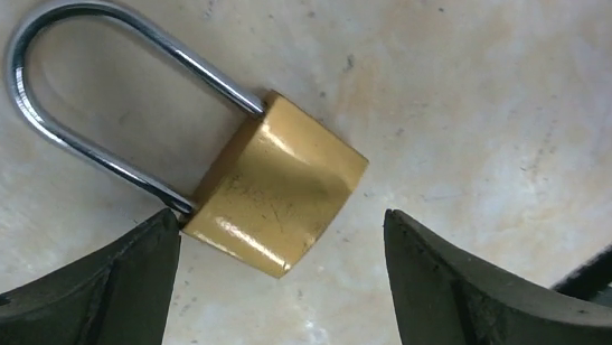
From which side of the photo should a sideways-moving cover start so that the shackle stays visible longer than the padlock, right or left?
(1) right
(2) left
(1)
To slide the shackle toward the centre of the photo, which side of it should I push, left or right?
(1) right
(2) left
(2)
